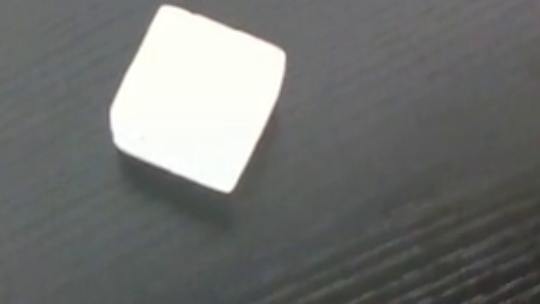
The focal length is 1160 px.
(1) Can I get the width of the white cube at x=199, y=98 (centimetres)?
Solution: 3.9 cm
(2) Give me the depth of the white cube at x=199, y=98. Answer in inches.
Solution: 12.2 in
